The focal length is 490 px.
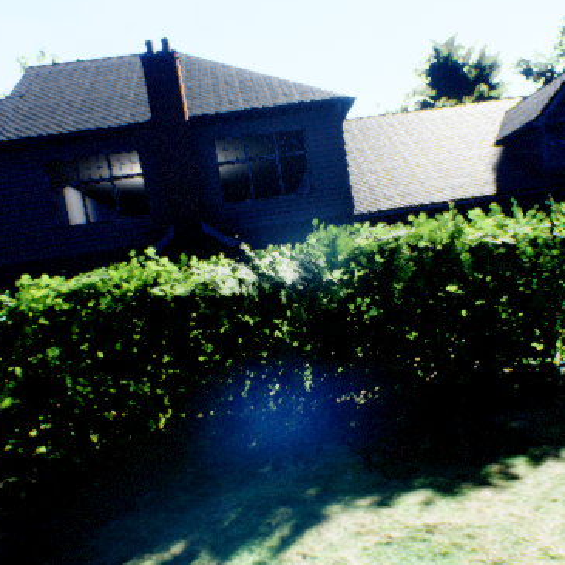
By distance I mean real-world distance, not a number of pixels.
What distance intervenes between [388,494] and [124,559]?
7.44 feet

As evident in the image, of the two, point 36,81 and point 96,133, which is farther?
point 36,81

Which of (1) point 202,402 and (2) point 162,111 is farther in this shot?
(2) point 162,111

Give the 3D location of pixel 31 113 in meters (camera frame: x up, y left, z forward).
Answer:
(5.25, 7.87, 16.35)

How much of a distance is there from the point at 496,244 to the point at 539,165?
41.5 ft

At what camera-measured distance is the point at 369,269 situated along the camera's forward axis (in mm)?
5884

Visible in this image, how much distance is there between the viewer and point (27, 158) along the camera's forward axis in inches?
595

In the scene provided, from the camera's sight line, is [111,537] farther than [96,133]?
No

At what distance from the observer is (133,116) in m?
15.5

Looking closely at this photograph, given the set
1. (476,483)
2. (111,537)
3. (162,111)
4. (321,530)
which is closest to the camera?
(321,530)

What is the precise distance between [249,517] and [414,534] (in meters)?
1.45

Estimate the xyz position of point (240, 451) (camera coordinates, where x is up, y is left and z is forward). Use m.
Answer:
(-2.00, 0.49, 5.69)

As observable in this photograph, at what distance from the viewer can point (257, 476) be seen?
485 cm

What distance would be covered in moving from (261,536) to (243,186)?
22.4 meters

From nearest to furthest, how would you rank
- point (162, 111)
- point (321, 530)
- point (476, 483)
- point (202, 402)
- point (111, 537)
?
1. point (321, 530)
2. point (476, 483)
3. point (111, 537)
4. point (202, 402)
5. point (162, 111)

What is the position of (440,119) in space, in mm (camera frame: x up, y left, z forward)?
(6420, -6355, 20134)

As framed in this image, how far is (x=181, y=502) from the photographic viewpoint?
181 inches

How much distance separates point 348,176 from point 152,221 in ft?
20.1

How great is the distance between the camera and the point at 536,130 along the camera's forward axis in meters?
16.4

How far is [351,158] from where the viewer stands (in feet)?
59.7

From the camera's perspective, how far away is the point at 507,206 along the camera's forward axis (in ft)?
52.2

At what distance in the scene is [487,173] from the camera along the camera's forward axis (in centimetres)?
1660

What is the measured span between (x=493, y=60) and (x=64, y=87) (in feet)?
154
